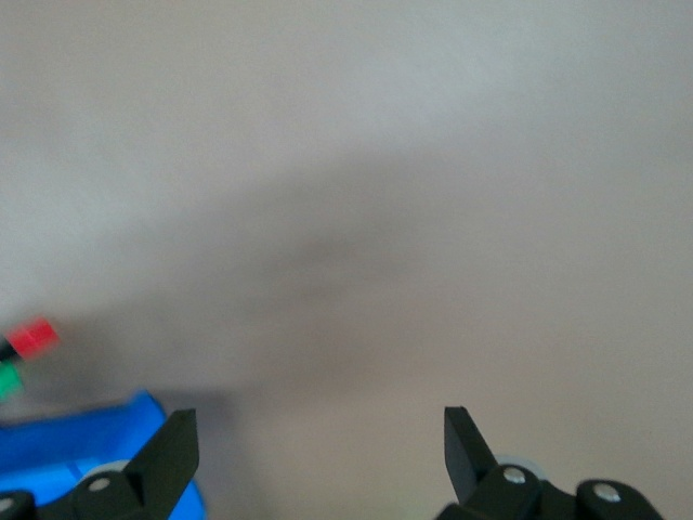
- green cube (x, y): [8, 379]
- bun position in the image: not in view
